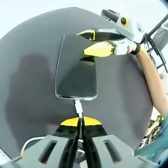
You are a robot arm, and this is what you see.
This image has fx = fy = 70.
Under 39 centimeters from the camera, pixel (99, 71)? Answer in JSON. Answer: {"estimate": true}
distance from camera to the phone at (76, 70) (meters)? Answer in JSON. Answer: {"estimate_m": 0.144}
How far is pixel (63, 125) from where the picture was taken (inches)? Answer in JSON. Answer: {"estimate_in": 3.1}
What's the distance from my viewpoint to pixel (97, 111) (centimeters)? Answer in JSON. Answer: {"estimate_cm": 13.6}
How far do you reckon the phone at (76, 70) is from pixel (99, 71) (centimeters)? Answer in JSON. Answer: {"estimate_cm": 5.5}
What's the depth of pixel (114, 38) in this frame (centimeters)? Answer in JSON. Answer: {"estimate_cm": 17.7}
